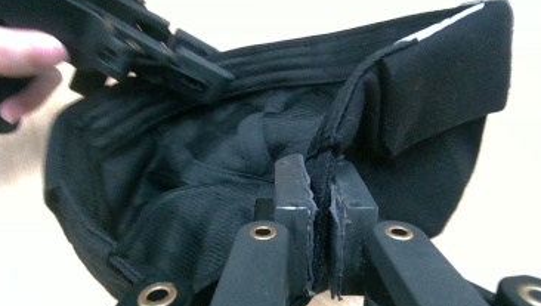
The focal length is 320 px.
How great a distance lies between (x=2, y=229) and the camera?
0.20 metres

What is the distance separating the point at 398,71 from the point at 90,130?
162mm

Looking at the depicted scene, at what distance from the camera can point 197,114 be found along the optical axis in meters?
0.20

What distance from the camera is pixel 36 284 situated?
173 millimetres

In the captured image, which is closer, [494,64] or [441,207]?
[494,64]

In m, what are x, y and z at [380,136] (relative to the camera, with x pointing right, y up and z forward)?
(0.038, 0.006, 0.109)

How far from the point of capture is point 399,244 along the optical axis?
6.3cm

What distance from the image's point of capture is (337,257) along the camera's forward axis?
7.6cm

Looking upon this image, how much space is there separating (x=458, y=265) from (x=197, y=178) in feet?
0.49

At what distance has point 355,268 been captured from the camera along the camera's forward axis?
7.5 centimetres

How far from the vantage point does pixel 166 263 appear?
13.3 cm

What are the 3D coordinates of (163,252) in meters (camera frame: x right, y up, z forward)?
(-0.046, -0.043, 0.139)

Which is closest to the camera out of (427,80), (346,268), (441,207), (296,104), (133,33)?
(346,268)

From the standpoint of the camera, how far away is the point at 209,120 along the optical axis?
20.3cm

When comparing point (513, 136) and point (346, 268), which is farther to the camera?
point (513, 136)

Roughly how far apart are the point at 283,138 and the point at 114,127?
0.317ft

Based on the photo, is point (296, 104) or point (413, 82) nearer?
point (413, 82)

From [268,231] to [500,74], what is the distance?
9.6 centimetres

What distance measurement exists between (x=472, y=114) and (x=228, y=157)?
13.0 cm

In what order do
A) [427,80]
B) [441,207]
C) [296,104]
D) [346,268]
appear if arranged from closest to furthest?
[346,268], [427,80], [441,207], [296,104]

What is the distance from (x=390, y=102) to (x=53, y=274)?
191 millimetres

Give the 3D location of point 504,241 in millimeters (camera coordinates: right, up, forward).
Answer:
(123, -47, 161)

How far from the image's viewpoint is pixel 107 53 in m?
0.15
